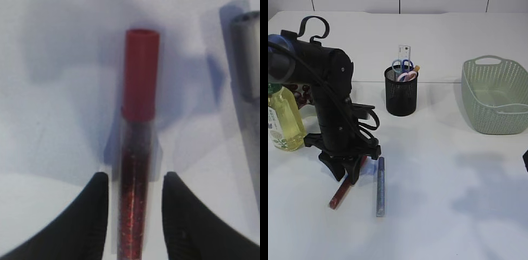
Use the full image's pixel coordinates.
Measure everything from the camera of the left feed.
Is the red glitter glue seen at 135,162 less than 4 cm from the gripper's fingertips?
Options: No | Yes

Yes

